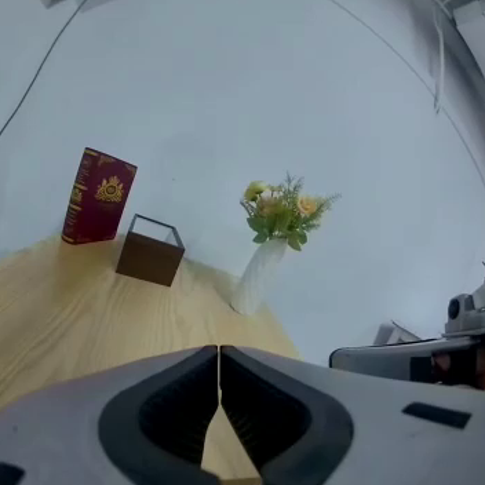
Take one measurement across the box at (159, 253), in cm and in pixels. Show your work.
True size: about 12.6 cm
Edges: (124, 242), (181, 261)
Size in pixels = sqrt((181 - 124)^2 + (261 - 242)^2) = 60 px
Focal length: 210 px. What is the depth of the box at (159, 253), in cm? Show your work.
Depth = focal length * true size / size in pixels = 210 * 12.6 / 60 = 44.1 cm
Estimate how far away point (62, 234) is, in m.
0.427
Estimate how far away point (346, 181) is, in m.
0.701
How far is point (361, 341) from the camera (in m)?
0.940
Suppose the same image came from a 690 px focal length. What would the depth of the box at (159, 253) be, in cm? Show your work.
Depth = focal length * true size / size in pixels = 690 * 12.6 / 60 = 144.9 cm
